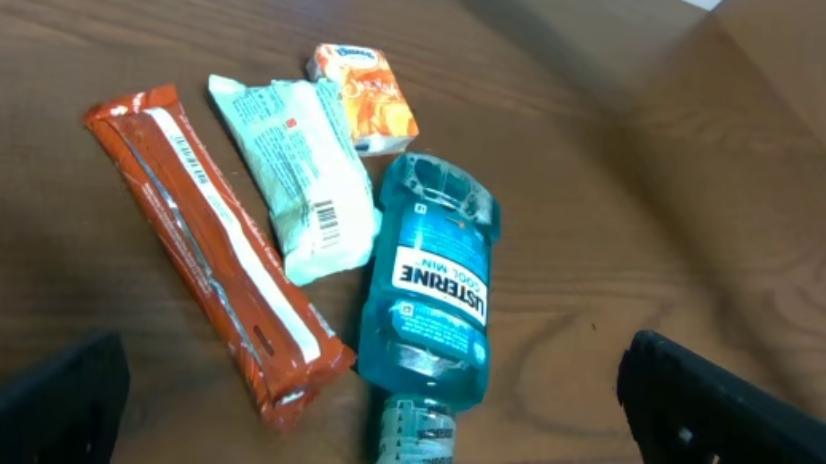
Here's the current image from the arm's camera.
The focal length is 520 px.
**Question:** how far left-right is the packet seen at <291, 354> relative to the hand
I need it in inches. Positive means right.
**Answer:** -1.3

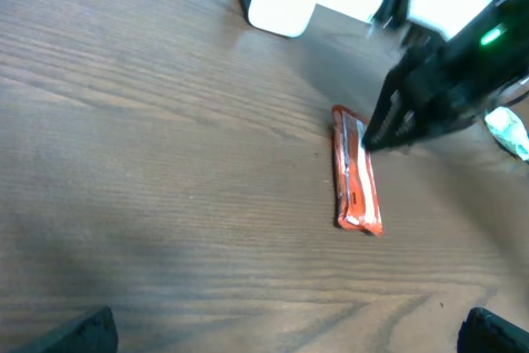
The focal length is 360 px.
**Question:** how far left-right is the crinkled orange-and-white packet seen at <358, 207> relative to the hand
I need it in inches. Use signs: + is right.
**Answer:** 2.8

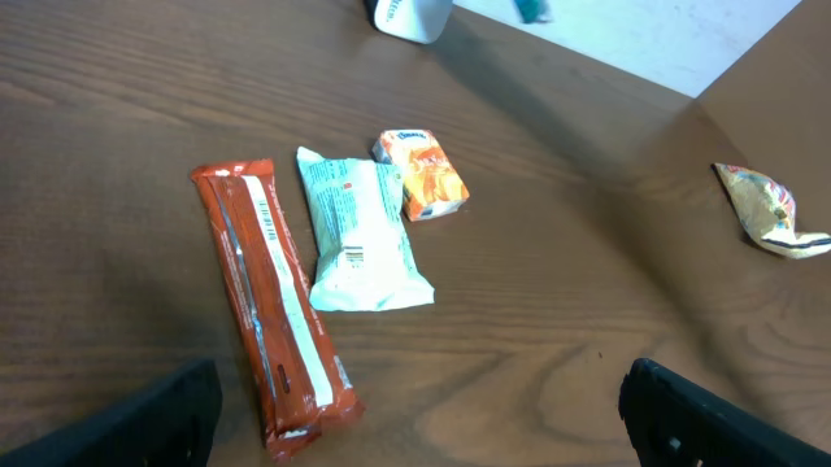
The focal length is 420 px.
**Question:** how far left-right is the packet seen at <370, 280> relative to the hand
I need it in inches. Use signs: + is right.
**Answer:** -1.1

